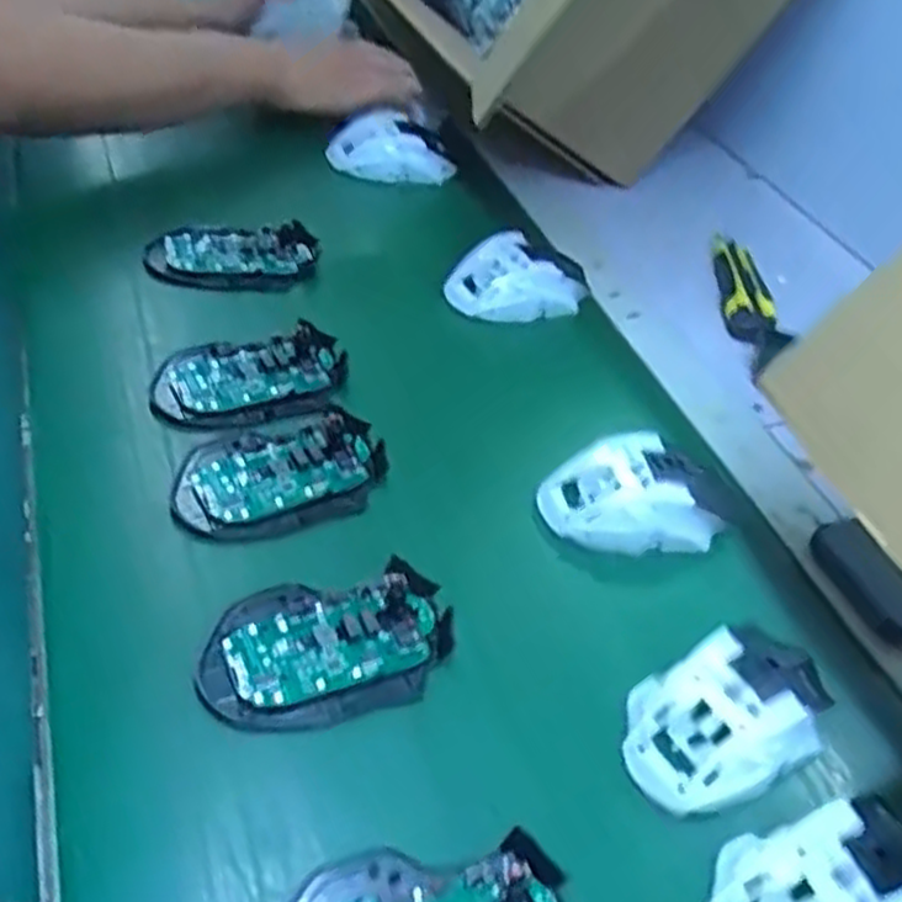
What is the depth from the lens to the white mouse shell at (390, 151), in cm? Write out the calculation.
Edge pixels: (325, 149), (456, 166)
True size across the line of sight ≈ 11.7 cm
Size in the image = √((456 - 325)² + (166 - 149)²) = 132 px
Focal length ≈ 900 px
Depth = focal length · true size / size in the image = 900 · 11.7 / 132 = 79.8 cm
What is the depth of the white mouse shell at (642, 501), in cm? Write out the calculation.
Edge pixels: (536, 506), (721, 495)
True size across the line of sight ≈ 10.7 cm
Size in the image = √((721 - 536)² + (506 - 495)²) = 185 px
Depth = focal length · true size / size in the image = 900 · 10.7 / 185 = 52.1 cm
